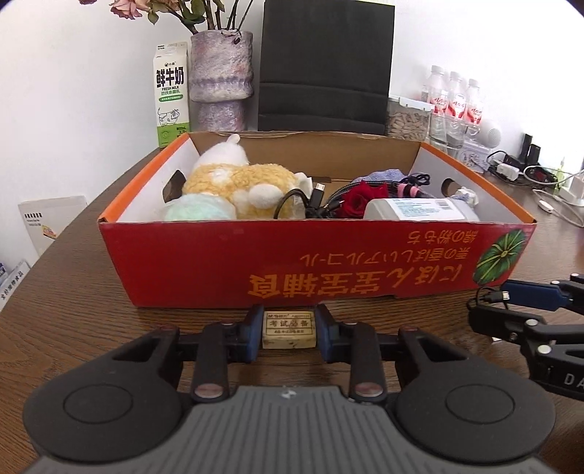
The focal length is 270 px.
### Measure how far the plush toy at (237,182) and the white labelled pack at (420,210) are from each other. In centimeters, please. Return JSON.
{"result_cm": 13.7}

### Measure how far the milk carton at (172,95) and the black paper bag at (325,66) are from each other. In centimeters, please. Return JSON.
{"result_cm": 30.8}

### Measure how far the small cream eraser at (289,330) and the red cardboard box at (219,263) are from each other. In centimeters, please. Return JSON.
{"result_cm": 5.3}

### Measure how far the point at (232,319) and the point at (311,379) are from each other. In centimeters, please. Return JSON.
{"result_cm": 6.4}

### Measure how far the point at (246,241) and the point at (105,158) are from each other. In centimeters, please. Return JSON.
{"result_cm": 72.1}

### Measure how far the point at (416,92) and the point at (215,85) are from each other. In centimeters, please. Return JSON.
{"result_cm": 46.6}

